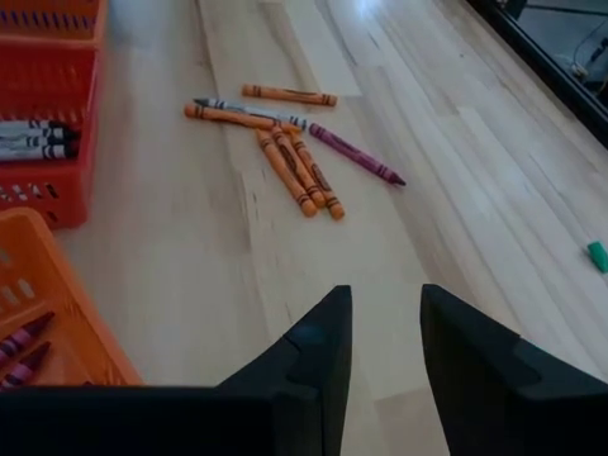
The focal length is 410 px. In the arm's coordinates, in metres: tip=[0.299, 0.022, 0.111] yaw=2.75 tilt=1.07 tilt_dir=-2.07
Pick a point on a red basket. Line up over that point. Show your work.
Red basket: pixel (5, 81)
Going straight down, the gripper lands at: (313, 428)
Gap right in the picture ≈ -0.214 m
Gap up in the picture ≈ 0.181 m
Picture right, in the arm's axes = (cos(yaw), sin(yaw)) = (cos(2.75), sin(2.75)) = (-0.924, 0.382)
Picture up, in the arm's axes = (-sin(yaw), cos(yaw)) = (-0.382, -0.924)
Move = gap right × picture right + gap up × picture up = -0.214 × (-0.924, 0.382) + 0.181 × (-0.382, -0.924) = (0.129, -0.249) m
Target = tip + move = (0.299, 0.022) + (0.129, -0.249) = (0.428, -0.227) m
Distance to move = √(0.129² + (-0.249)²) = 0.280 m
Lined up to begin with (within 0.02 m)? 0.280 ≥ 0.02, so no
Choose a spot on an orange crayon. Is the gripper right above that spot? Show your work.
Orange crayon: pixel (279, 158)
Going straight down, the gripper lands at: (313, 428)
Gap right in the picture ≈ -0.038 m
Gap up in the picture ≈ 0.182 m
Picture right, in the arm's axes = (cos(yaw), sin(yaw)) = (cos(2.75), sin(2.75)) = (-0.924, 0.382)
Picture up, in the arm's axes = (-sin(yaw), cos(yaw)) = (-0.382, -0.924)
Move = gap right × picture right + gap up × picture up = -0.038 × (-0.924, 0.382) + 0.182 × (-0.382, -0.924) = (-0.034, -0.183) m
Target = tip + move = (0.299, 0.022) + (-0.034, -0.183) = (0.265, -0.161) m
Distance to move = √((-0.034)² + (-0.183)²) = 0.186 m
Lined up (within 0.02 m)? 0.186 ≥ 0.02, so no
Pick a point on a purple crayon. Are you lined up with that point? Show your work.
Purple crayon: pixel (321, 133)
Going straight down, the gripper lands at: (313, 428)
Gap right in the picture ≈ -0.008 m
Gap up in the picture ≈ 0.222 m
Picture right, in the arm's axes = (cos(yaw), sin(yaw)) = (cos(2.75), sin(2.75)) = (-0.924, 0.382)
Picture up, in the arm's axes = (-sin(yaw), cos(yaw)) = (-0.382, -0.924)
Move = gap right × picture right + gap up × picture up = -0.008 × (-0.924, 0.382) + 0.222 × (-0.382, -0.924) = (-0.077, -0.208) m
Target = tip + move = (0.299, 0.022) + (-0.077, -0.208) = (0.222, -0.186) m
Distance to move = √((-0.077)² + (-0.208)²) = 0.222 m
Lined up (within 0.02 m)? 0.222 ≥ 0.02, so no
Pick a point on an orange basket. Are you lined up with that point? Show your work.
Orange basket: pixel (5, 276)
Going straight down, the gripper lands at: (313, 428)
Gap right in the picture ≈ -0.153 m
Gap up in the picture ≈ 0.049 m
Picture right, in the arm's axes = (cos(yaw), sin(yaw)) = (cos(2.75), sin(2.75)) = (-0.924, 0.382)
Picture up, in the arm's axes = (-sin(yaw), cos(yaw)) = (-0.382, -0.924)
Move = gap right × picture right + gap up × picture up = -0.153 × (-0.924, 0.382) + 0.049 × (-0.382, -0.924) = (0.123, -0.104) m
Target = tip + move = (0.299, 0.022) + (0.123, -0.104) = (0.422, -0.082) m
Distance to move = √(0.123² + (-0.104)²) = 0.161 m
Lined up (within 0.02 m)? 0.161 ≥ 0.02, so no
